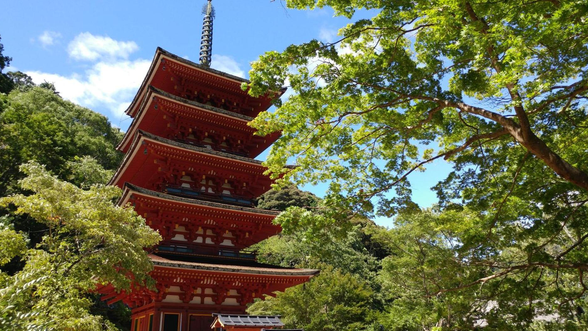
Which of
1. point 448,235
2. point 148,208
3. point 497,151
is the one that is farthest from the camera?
point 448,235

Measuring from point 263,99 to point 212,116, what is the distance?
2748mm

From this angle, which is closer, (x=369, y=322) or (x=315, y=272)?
(x=315, y=272)

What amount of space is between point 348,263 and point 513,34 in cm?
2597

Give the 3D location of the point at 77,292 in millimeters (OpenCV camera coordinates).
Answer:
(-4339, 2541, 7339)

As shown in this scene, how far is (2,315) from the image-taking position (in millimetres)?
4173

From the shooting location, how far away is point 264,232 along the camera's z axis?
13.4 meters

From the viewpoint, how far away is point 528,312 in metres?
6.89

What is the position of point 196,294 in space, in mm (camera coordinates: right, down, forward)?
(-2997, 3982, 11290)

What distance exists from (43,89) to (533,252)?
141ft

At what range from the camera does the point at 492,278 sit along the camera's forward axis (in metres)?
6.90

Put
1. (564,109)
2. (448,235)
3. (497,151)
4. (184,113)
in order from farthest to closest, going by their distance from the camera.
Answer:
(448,235) > (184,113) > (497,151) > (564,109)

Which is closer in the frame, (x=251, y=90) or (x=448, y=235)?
(x=251, y=90)

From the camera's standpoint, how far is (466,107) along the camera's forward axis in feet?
19.7

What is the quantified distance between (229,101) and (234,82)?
972 mm

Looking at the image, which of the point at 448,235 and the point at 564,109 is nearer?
the point at 564,109

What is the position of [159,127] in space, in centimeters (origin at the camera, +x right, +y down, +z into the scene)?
(-524, -148, 1430)

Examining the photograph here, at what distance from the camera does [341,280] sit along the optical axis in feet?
71.8

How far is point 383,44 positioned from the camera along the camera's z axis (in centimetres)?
687

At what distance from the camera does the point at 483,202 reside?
734cm

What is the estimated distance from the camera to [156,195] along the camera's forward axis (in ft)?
35.7

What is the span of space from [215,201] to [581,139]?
33.6ft

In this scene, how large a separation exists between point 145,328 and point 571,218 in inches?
468
